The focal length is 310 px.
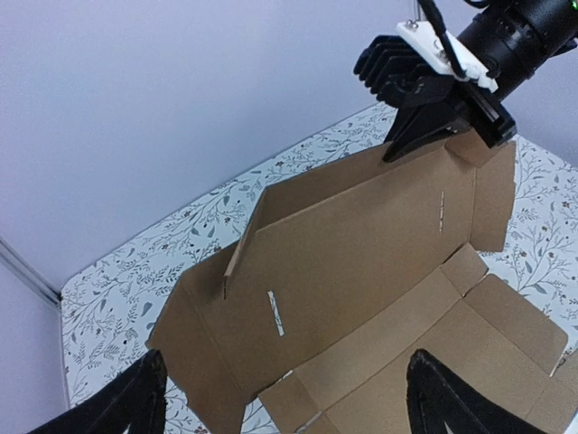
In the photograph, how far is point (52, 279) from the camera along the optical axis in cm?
57.8

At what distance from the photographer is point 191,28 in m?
0.482

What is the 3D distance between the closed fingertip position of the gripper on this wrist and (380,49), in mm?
146

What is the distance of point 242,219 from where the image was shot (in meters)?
0.602

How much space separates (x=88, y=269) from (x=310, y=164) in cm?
56.8

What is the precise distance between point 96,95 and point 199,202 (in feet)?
1.058

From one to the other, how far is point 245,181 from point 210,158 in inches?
3.65

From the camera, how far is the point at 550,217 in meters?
0.420

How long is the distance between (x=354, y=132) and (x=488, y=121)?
0.581 m

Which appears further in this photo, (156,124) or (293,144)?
(293,144)

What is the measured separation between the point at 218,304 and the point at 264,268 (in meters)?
0.047

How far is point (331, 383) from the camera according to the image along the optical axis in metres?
0.336

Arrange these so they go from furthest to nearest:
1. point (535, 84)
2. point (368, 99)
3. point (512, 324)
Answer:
point (368, 99) > point (535, 84) > point (512, 324)

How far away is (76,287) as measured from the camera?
57.5cm

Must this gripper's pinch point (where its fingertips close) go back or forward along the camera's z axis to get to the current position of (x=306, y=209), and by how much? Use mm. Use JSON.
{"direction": "forward", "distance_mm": 150}

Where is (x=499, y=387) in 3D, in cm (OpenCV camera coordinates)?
(26.4, 21.6, 27.5)

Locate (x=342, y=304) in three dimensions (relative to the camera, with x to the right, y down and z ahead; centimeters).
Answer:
(6.3, 10.2, 32.7)

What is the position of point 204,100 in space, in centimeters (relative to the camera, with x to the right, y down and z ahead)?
(-16.4, -22.4, 57.7)

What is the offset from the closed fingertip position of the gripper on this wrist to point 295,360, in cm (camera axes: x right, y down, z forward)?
(1.1, 12.2, 24.2)

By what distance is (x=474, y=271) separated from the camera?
15.45 inches

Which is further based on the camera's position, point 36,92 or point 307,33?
point 307,33

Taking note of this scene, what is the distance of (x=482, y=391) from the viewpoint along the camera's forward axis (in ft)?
0.916

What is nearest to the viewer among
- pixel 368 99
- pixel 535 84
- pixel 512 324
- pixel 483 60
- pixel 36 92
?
pixel 483 60

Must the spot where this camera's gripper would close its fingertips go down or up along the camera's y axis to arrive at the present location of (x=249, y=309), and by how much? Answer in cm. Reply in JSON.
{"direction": "down", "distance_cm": 3.1}

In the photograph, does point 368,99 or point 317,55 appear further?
point 368,99

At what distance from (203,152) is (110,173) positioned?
203 millimetres

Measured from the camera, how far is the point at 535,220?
0.428 meters
